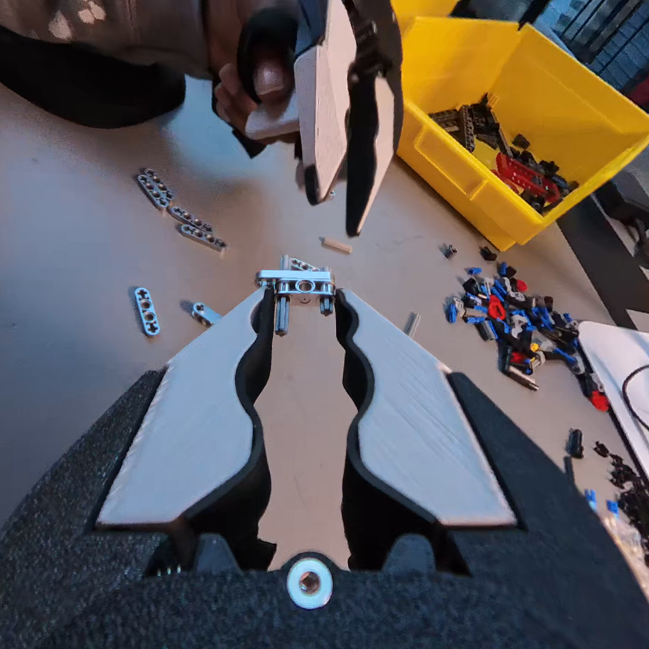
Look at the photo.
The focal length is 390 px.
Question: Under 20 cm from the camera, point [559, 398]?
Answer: no

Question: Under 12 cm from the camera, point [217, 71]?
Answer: no

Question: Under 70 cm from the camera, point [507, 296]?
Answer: yes

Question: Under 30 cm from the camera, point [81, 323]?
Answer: yes

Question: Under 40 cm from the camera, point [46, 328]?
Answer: yes

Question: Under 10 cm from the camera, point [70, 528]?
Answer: yes

